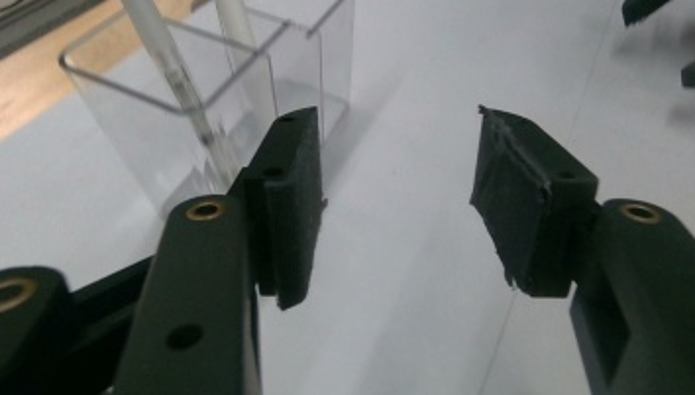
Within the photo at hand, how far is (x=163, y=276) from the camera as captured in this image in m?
0.064

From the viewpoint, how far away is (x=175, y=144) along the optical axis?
15.7 centimetres

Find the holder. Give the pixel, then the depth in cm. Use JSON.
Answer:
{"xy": [250, 67], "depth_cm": 15.3}

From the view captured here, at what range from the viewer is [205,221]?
3.00 inches

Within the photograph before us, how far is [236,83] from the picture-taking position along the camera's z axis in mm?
149

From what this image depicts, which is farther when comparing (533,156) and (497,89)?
(497,89)

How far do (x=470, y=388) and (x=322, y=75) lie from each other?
164 mm

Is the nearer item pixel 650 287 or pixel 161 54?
pixel 650 287

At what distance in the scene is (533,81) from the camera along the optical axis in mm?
304

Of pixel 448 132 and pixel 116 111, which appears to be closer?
pixel 116 111

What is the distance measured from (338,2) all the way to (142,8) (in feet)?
0.281

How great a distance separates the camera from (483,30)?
0.338 meters

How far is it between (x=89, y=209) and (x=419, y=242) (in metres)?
0.180

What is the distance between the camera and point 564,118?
28.2cm

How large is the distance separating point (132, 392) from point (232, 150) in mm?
125

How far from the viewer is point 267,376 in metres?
0.190

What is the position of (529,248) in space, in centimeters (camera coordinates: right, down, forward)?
(3.8, 1.1, 8.7)

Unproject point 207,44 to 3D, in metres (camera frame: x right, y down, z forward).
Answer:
(-0.056, -0.062, 0.173)
